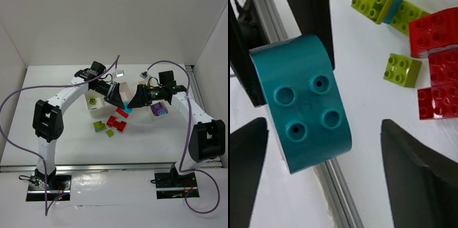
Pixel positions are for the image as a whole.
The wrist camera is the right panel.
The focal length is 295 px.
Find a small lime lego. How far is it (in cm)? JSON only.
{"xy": [402, 68], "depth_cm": 31.8}
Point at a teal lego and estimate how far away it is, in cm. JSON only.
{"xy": [302, 102], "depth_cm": 12.6}
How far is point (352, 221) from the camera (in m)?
0.388
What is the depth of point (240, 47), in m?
0.124
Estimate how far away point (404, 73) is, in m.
0.318
